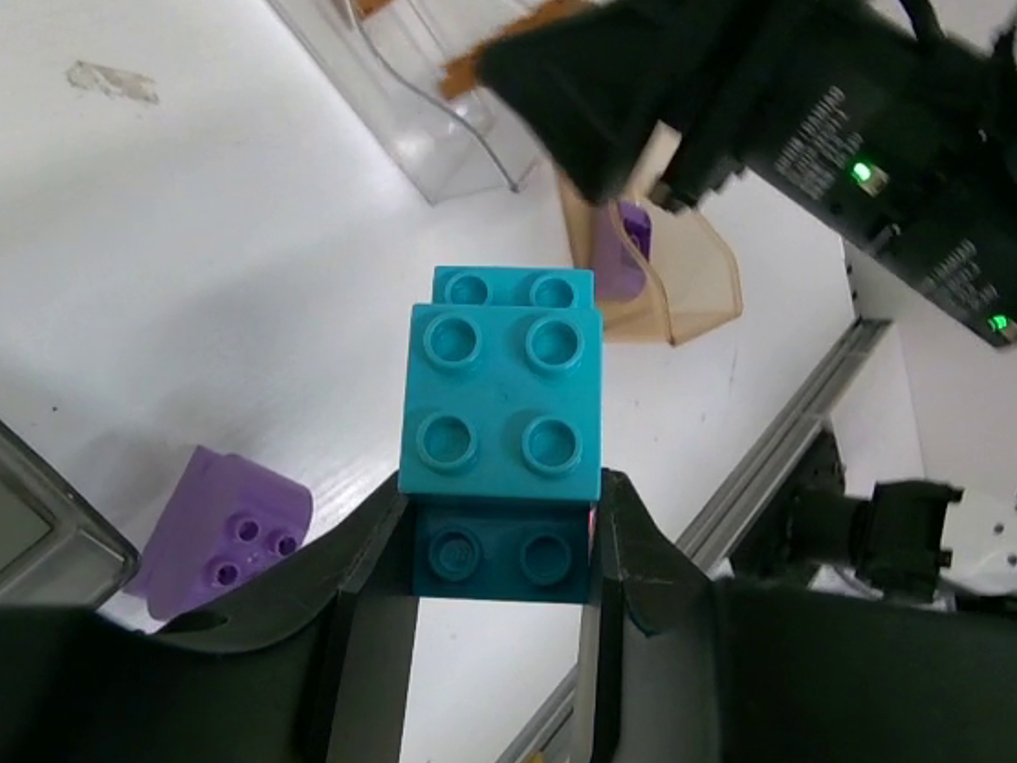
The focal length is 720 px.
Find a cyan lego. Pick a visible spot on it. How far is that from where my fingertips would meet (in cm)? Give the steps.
Where the fingertips would meet: pixel (478, 492), depth ≈ 14.9 cm
Cyan lego: pixel (484, 552), depth ≈ 12.3 cm
Ahead = object depth - fingertip depth = 12.3 - 14.9 = -2.6 cm
Right of the fingertips ≈ 0.2 cm
Down from the fingertips ≈ 0.7 cm
Straight-line distance = √(ahead² + right² + down²) = √((-2.6)² + 0.2² + 0.7²) = 2.7 cm
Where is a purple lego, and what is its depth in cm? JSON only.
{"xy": [233, 519], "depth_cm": 24.5}
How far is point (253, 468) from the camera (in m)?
0.262
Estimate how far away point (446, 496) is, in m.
0.115
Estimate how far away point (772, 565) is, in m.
0.598
